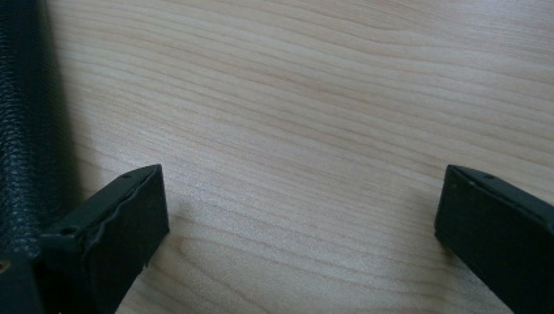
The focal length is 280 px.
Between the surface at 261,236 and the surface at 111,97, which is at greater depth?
surface at 111,97
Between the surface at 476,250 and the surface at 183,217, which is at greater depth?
surface at 183,217
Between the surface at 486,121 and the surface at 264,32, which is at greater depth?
surface at 264,32
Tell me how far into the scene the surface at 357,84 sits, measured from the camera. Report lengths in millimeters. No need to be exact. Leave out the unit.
122
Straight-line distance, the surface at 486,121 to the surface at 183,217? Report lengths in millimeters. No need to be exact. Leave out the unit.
124
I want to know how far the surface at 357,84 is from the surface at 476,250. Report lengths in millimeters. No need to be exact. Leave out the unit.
77
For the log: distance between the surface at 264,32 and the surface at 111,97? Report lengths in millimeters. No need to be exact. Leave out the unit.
75
